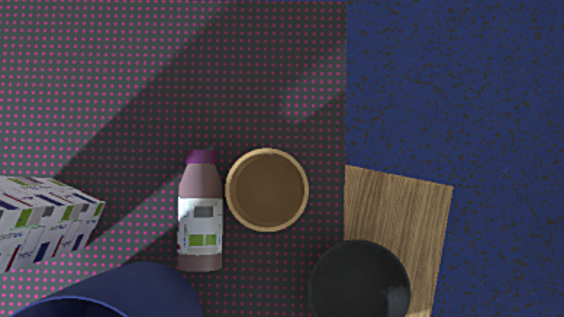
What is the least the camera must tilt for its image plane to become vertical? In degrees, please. 86
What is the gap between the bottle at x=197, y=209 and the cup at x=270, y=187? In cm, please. 0.7
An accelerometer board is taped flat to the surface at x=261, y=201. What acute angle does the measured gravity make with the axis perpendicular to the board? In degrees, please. 0
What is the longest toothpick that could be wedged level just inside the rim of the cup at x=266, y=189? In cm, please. 6.7
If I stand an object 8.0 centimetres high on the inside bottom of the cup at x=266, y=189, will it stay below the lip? No.
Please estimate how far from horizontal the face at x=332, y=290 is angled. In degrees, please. 0
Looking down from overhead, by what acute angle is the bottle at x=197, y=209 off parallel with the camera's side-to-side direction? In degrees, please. 90
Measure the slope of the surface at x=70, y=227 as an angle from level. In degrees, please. 90
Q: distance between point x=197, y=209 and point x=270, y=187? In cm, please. 7.9
